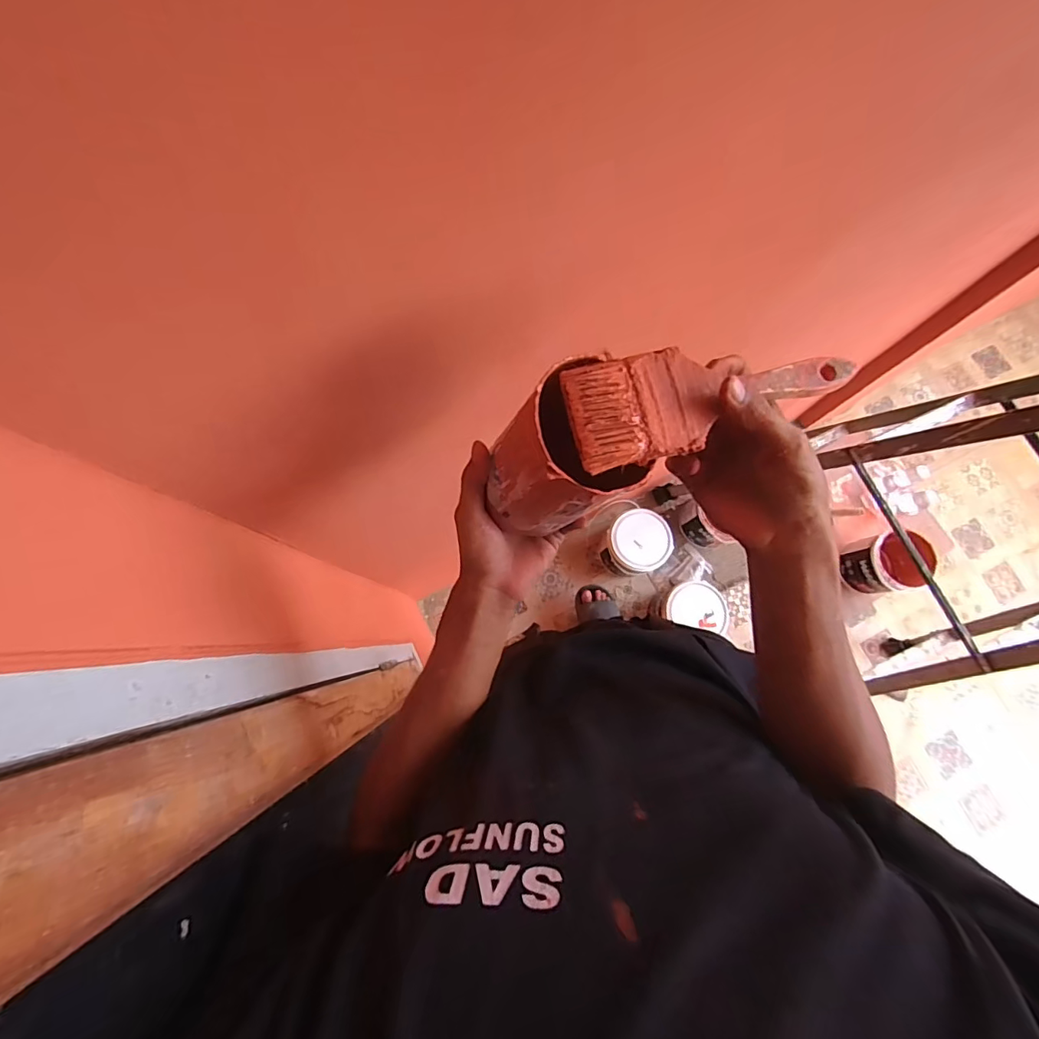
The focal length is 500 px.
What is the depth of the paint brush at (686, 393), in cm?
31.2
